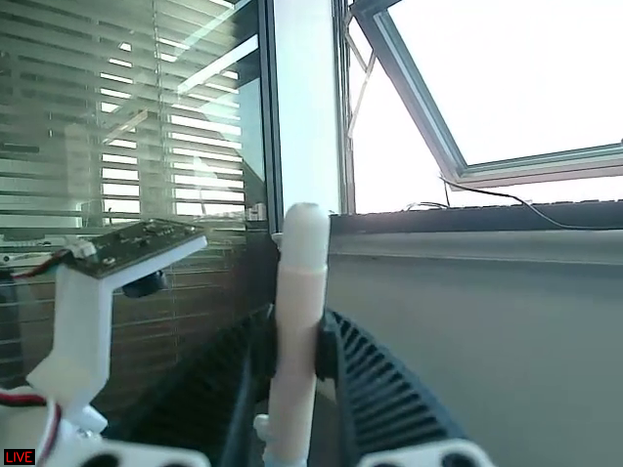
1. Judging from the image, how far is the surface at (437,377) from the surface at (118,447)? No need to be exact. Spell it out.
Five hundred nineteen millimetres
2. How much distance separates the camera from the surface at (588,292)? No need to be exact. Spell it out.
Three hundred ninety-seven millimetres
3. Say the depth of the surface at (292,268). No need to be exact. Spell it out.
One hundred nineteen millimetres
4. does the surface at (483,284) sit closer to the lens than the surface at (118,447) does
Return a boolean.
False
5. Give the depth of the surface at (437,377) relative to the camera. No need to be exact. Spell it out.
Five hundred thirty-six millimetres
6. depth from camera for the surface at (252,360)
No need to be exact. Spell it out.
One hundred eight millimetres
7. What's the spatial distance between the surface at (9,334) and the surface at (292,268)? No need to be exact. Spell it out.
Six hundred four millimetres
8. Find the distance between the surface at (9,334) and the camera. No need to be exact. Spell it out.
Five hundred seventy-two millimetres
